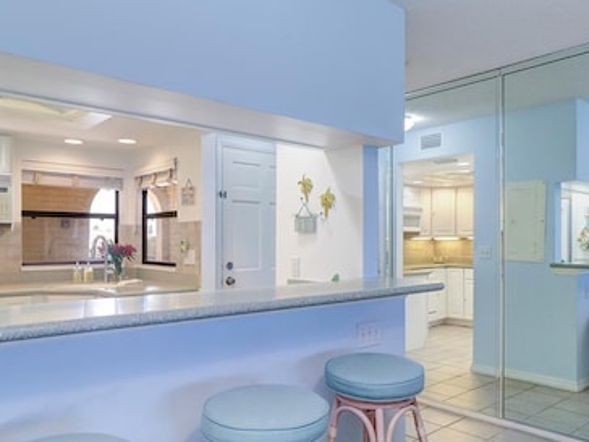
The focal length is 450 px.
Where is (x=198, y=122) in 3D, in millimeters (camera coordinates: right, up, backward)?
(-399, 407, -1914)

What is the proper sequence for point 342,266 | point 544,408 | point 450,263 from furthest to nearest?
point 450,263 → point 544,408 → point 342,266

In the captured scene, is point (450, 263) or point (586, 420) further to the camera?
point (450, 263)

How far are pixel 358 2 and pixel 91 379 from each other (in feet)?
6.36

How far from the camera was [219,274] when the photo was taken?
3.41 m

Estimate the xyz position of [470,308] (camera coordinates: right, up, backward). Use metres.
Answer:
(2.45, -1.23, -6.25)

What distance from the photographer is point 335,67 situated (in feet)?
6.82

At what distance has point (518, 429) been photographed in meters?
3.03

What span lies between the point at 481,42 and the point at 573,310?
2.25m

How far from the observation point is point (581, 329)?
3624mm

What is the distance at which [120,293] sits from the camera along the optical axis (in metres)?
3.92

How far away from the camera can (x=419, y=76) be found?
3495 millimetres

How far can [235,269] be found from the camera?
3.52 metres

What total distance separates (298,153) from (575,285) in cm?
246

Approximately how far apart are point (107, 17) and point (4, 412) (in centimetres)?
117

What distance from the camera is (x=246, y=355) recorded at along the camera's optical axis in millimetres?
1710

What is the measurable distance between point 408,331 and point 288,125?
348 centimetres

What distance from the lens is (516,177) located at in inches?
140

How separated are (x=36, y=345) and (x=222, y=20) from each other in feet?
4.08

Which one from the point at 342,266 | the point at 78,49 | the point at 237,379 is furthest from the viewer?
the point at 342,266

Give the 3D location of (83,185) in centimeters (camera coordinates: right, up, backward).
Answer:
(-221, 36, -480)

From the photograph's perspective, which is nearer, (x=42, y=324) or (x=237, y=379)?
(x=42, y=324)

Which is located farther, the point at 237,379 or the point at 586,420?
the point at 586,420
